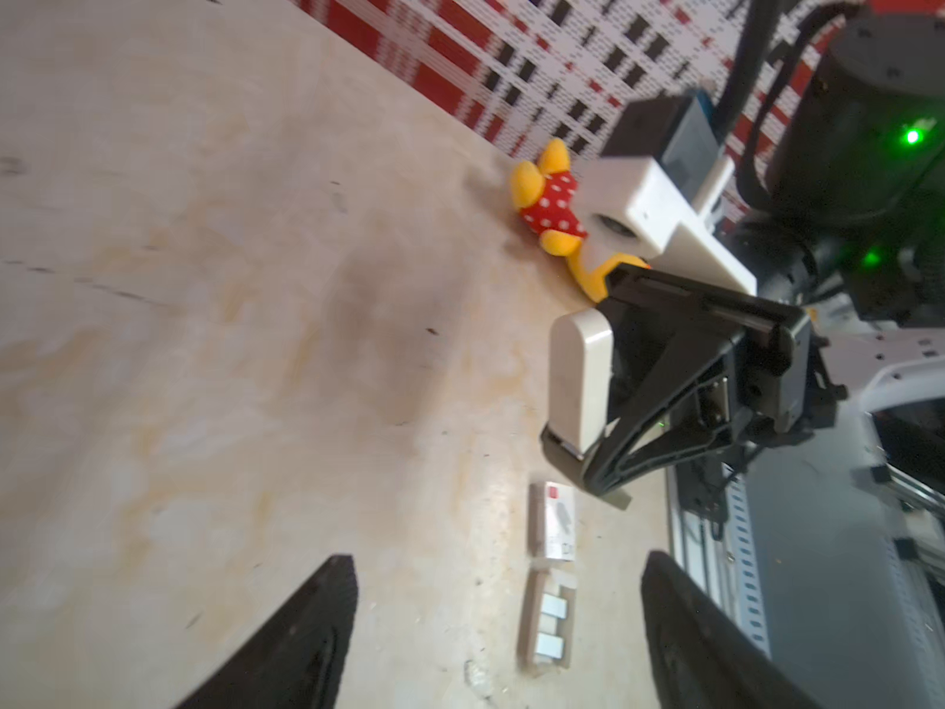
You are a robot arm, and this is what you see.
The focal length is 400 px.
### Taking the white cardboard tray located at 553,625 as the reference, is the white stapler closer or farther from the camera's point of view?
Closer.

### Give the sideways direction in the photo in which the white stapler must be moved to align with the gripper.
Left.

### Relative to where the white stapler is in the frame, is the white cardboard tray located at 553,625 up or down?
Down.

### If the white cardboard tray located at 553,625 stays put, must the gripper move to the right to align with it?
Yes.

